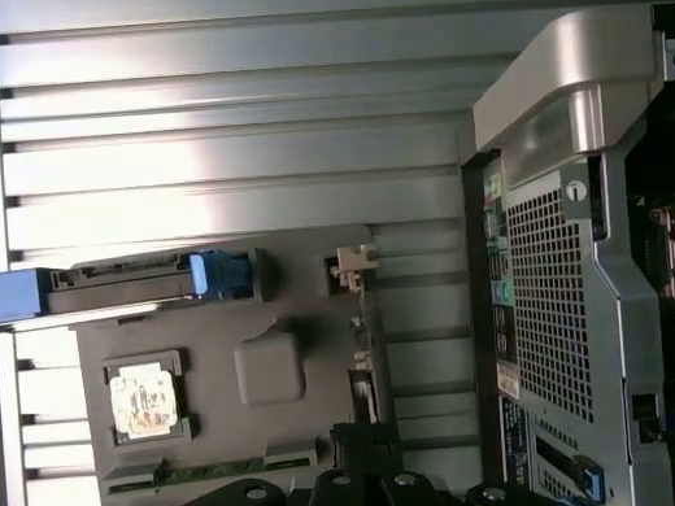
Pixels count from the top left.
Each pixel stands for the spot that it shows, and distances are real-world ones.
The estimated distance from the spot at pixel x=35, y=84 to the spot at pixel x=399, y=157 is 0.272m.
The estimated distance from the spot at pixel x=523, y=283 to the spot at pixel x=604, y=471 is 0.113m.
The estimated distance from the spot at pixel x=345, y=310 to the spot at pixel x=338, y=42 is 0.197m.
